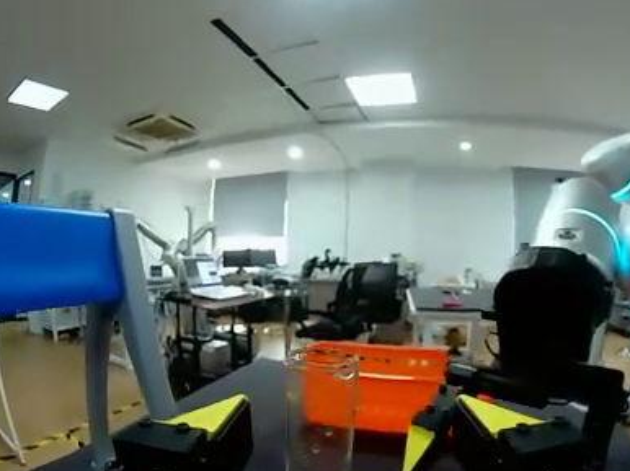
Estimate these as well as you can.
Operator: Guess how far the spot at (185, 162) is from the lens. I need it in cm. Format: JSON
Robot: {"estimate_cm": 512.5}
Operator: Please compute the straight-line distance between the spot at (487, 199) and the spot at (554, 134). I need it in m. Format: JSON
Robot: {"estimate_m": 1.717}
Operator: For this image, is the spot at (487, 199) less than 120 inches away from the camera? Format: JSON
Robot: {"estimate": false}
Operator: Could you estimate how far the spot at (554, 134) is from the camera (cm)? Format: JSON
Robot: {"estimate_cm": 326.3}
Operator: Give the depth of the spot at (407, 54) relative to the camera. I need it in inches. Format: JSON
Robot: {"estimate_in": 96.9}
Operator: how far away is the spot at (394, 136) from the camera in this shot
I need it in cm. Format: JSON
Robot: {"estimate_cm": 411.4}
